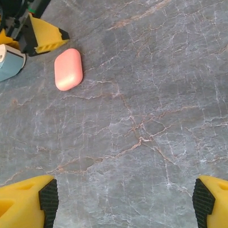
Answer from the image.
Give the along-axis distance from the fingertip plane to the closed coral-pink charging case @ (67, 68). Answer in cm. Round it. 23
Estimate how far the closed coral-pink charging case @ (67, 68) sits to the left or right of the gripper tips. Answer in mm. 80 left
